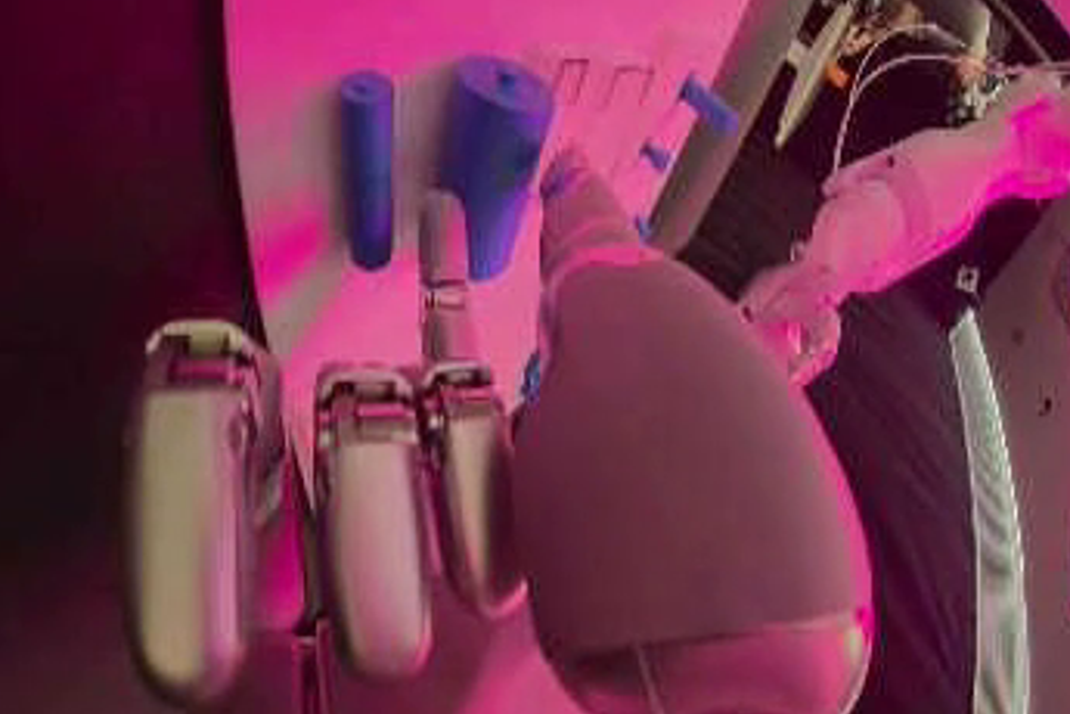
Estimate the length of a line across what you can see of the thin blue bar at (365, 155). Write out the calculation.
Actual span ≈ 5.1 cm
Opposite edges: (365, 72), (365, 271)
Span in the image = 271 − 72 = 199 px
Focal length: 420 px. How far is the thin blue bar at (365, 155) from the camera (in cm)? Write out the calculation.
Depth = focal length × actual span ÷ span in the image = 420 × 5.1 ÷ 199 = 10.8 cm
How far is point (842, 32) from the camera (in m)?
1.099
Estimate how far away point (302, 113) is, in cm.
9.6
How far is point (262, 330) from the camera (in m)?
0.126
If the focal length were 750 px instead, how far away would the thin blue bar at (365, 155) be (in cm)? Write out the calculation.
Depth = focal length × actual span ÷ span in the image = 750 × 5.1 ÷ 199 = 19.2 cm
